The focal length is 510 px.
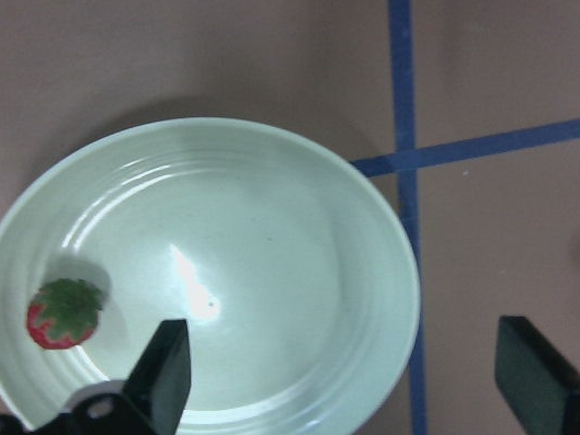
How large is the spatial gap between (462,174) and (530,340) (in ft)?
0.436

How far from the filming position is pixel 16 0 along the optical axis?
199 millimetres

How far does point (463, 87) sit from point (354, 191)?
7.1 centimetres

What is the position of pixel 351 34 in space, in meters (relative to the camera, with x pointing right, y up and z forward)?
(0.026, 0.078, 0.215)

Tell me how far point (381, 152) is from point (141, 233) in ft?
0.378

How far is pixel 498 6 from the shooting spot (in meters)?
0.217

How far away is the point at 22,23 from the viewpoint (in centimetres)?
20.2

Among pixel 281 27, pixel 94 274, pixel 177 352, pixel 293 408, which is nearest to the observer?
pixel 177 352

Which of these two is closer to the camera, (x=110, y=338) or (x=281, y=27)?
(x=281, y=27)

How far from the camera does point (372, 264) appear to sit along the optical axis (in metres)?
0.242

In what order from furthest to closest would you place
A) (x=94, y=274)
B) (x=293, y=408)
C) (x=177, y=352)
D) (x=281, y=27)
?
(x=293, y=408)
(x=94, y=274)
(x=281, y=27)
(x=177, y=352)

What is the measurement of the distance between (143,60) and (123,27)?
0.047ft

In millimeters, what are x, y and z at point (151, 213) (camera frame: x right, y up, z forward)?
(-61, 2, 229)

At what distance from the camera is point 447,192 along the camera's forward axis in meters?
0.249

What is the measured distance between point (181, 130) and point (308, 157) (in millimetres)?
52

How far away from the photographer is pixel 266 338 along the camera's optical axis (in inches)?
10.31

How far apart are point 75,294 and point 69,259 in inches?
0.62

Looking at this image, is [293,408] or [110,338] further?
[293,408]

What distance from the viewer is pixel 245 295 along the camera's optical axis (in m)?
0.252

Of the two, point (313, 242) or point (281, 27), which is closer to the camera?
point (281, 27)

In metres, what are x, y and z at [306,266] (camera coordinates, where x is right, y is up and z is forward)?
(0.008, -0.024, 0.248)

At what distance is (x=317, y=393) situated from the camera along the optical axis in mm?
273

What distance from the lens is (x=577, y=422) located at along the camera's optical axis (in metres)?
0.095
